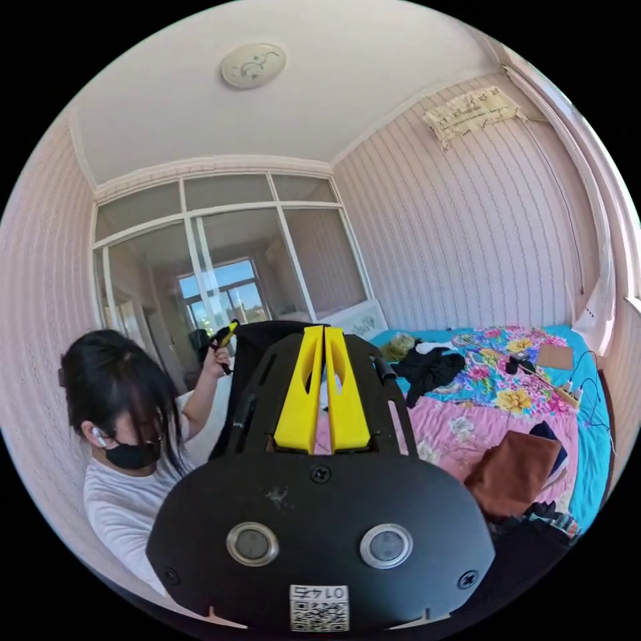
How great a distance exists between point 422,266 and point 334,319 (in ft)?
3.398

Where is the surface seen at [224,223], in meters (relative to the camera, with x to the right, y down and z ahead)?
(-0.885, -0.955, 1.431)

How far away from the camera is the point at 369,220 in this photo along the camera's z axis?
73.97 inches

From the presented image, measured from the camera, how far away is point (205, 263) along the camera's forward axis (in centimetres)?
135.9

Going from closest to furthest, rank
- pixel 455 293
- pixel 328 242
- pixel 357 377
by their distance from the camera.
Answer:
pixel 357 377
pixel 455 293
pixel 328 242

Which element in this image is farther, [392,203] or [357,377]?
[392,203]

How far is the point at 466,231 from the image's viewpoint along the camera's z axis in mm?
1204

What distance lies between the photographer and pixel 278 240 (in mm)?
1727

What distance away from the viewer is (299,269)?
1.759 meters

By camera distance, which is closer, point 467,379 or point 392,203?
point 467,379

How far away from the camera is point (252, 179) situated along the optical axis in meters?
1.510

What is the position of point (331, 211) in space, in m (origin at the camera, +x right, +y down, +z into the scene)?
(0.113, -1.392, 2.012)

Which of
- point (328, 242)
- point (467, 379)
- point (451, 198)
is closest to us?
point (467, 379)

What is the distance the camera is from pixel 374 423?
2.49 inches

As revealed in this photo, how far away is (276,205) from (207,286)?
1.033 meters

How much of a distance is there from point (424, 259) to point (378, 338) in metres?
0.965

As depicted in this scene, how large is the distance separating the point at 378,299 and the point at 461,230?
1.201m

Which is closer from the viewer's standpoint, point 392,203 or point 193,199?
point 193,199

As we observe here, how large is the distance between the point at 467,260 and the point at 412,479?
1886 millimetres

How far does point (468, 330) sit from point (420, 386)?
90.3cm

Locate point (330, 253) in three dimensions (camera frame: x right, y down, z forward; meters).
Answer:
(0.099, -0.849, 2.038)

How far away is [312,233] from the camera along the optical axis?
6.301 ft

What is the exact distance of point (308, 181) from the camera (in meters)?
1.849
